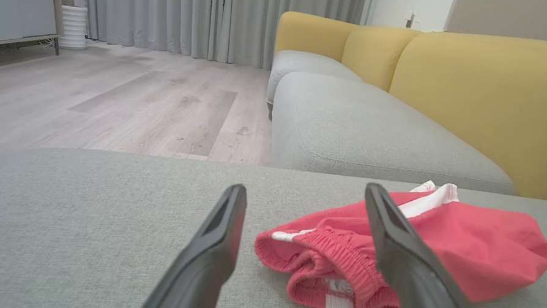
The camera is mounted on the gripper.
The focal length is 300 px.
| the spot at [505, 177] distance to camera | 0.7 m. |
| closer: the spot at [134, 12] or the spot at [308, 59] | The spot at [308, 59]. |
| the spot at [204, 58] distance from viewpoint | 3.6 m. |
